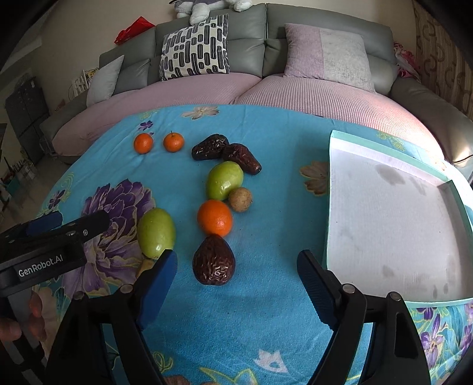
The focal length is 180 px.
Is the width of the large orange seen at (214, 214) smaller than 20 millimeters? no
where is the green fruit seen at (225, 177) relative to the small tan fruit seen at (240, 198) in camera left/right, up/down, forward/back terms? Use millimeters. 15 millimeters left, 23 millimeters up, 11 millimeters forward
